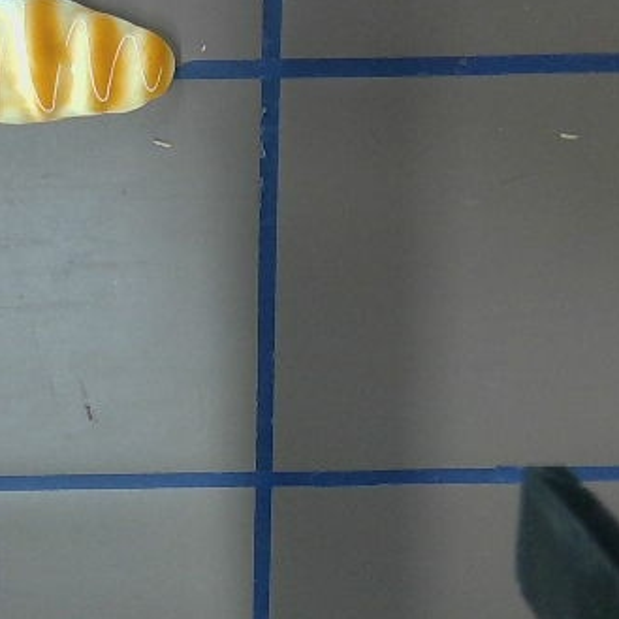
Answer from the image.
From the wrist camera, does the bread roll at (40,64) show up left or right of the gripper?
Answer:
left
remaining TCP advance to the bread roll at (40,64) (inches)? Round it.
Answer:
11 inches
